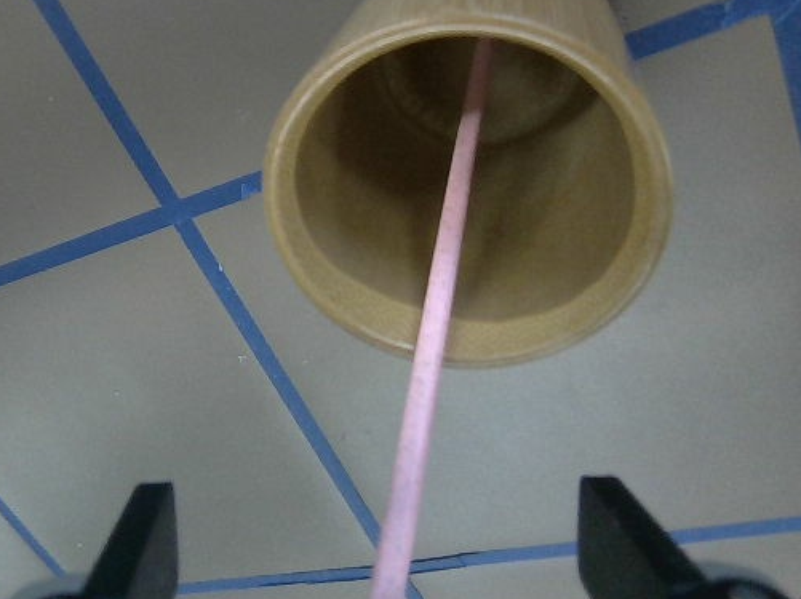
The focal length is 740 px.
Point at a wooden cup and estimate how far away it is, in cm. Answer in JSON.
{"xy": [568, 218], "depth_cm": 19.1}
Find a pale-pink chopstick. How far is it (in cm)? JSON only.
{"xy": [419, 411], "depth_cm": 15.6}
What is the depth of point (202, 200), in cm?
31.7
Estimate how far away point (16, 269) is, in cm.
36.2
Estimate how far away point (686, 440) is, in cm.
31.7
